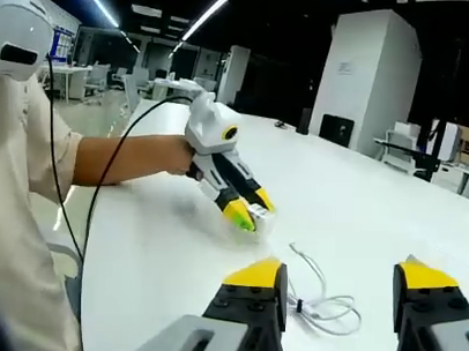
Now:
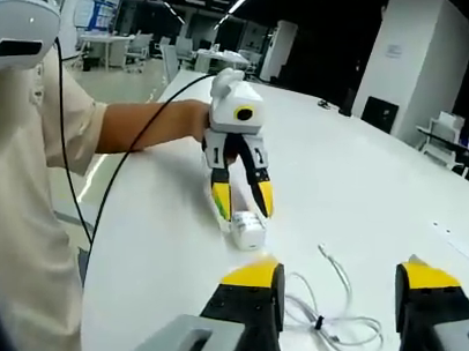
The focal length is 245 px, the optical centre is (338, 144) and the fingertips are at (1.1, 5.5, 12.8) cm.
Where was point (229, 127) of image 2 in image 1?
[212, 149]
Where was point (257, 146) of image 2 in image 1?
[237, 160]
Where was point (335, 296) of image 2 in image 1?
[312, 285]
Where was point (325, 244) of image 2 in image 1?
[295, 242]
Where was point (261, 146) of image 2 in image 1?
[240, 160]
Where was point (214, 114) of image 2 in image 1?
[201, 139]
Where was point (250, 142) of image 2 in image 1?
[230, 158]
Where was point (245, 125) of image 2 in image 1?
[227, 143]
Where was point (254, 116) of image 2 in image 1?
[237, 133]
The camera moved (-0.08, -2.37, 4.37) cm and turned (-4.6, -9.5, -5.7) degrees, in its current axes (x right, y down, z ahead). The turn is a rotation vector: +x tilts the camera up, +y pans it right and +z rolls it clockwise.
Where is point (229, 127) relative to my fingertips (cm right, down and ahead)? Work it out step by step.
In image 1: (212, 149)
Lens distortion: too large to triangulate
Estimated depth ≈ 32.2 cm
Right of the camera ≈ -15.4 cm
Down from the camera ≈ -2.5 cm
From the fingertips = (right, down, depth) − fingertips = (-15.4, -2.5, 32.2) − (1.1, 5.5, 12.8) = (-16.5, -8.0, 19.4) cm
Between the fingers? no
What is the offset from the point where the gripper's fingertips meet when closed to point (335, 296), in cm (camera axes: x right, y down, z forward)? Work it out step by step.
In image 1: (312, 285)
Lens distortion: too large to triangulate
Estimated depth ≈ 24.0 cm
Right of the camera ≈ -0.3 cm
Down from the camera ≈ 17.2 cm
From the fingertips = (right, down, depth) − fingertips = (-0.3, 17.2, 24.0) − (1.1, 5.5, 12.8) = (-1.4, 11.7, 11.2) cm
Between the fingers? no
